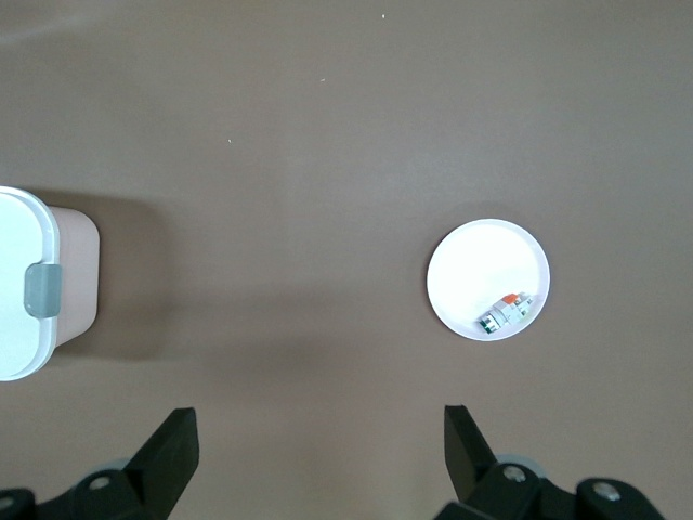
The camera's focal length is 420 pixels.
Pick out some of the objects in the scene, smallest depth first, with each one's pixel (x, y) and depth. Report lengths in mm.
white plastic container: [49, 257]; 501 mm
white round plate: [479, 262]; 637 mm

